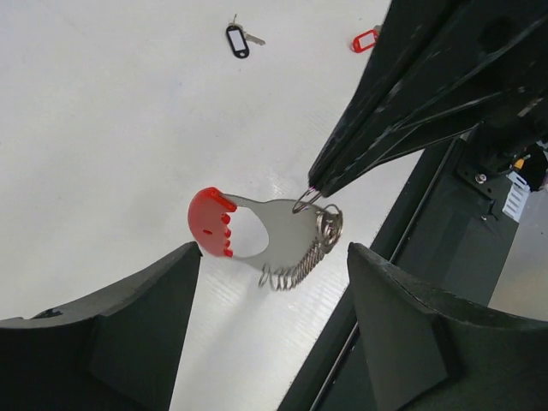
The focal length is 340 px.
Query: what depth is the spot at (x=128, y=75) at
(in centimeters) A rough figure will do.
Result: About 39 cm.
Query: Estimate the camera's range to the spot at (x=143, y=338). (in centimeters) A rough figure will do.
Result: It's about 9 cm away.
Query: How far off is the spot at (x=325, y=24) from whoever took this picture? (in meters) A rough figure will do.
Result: Estimated at 0.48 m.
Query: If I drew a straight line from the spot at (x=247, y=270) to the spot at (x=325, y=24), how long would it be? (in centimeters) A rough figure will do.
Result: Close to 36 cm.
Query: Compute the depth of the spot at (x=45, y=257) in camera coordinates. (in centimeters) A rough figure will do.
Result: It's 32 cm away.
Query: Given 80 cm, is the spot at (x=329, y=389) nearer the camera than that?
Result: yes
